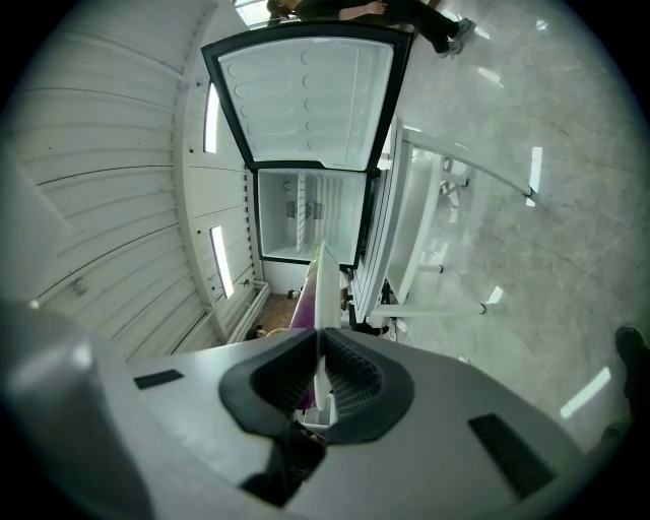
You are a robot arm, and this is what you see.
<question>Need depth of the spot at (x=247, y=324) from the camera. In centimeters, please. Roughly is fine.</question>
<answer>Depth: 300 cm.</answer>
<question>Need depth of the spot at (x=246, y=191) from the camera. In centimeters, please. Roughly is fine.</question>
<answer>Depth: 310 cm.</answer>
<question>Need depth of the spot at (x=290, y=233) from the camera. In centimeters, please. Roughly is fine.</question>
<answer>Depth: 84 cm.</answer>
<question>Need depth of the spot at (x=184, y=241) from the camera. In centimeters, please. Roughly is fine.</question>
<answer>Depth: 165 cm.</answer>
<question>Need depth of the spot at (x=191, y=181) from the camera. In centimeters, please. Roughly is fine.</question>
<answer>Depth: 159 cm.</answer>
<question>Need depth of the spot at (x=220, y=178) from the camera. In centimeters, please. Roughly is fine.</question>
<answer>Depth: 219 cm.</answer>
